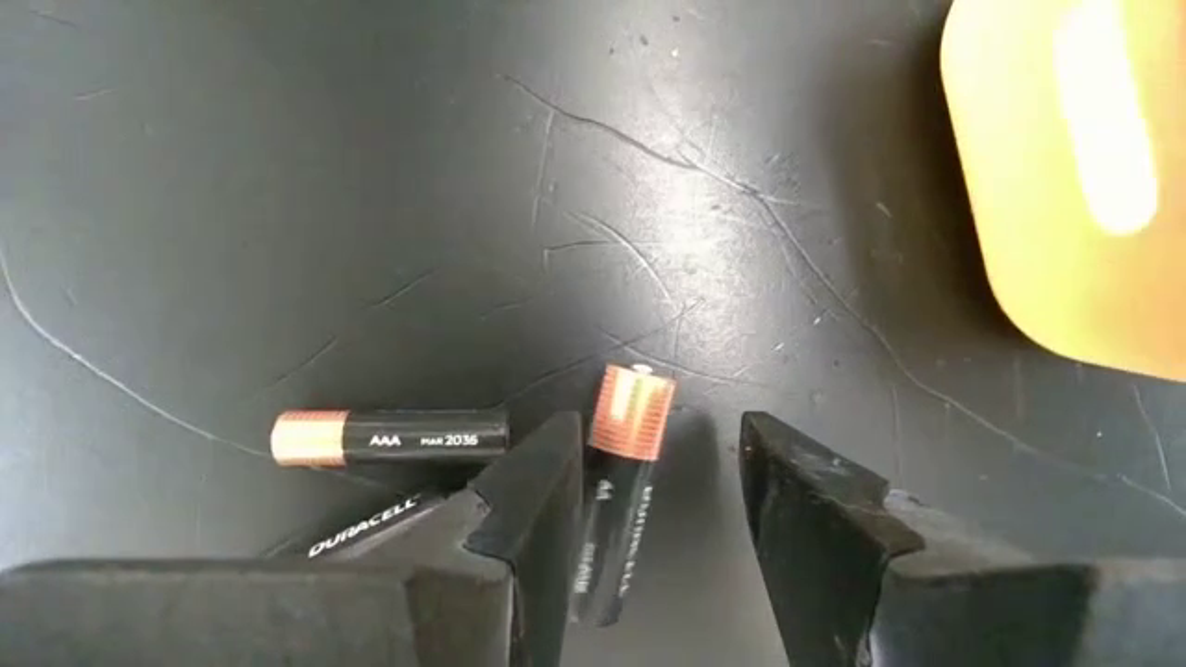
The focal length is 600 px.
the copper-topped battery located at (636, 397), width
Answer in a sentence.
Measured across, the copper-topped battery located at (636, 397) comes to 1.4 centimetres.

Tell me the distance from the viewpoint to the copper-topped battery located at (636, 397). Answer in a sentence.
The distance from the camera to the copper-topped battery located at (636, 397) is 11.6 centimetres.

